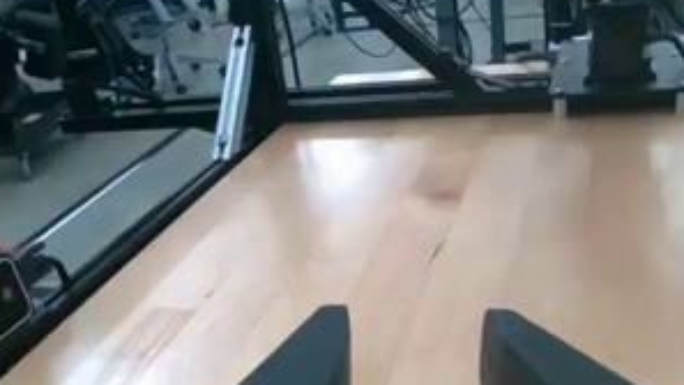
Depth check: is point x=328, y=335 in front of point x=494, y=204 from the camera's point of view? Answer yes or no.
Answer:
yes
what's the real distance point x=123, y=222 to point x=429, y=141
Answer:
about 25.0 cm
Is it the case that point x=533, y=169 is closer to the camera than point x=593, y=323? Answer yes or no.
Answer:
no
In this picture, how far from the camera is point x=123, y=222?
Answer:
about 57.6 cm
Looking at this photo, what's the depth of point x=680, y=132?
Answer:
about 52.0 cm
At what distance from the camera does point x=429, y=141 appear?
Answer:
about 60.2 cm
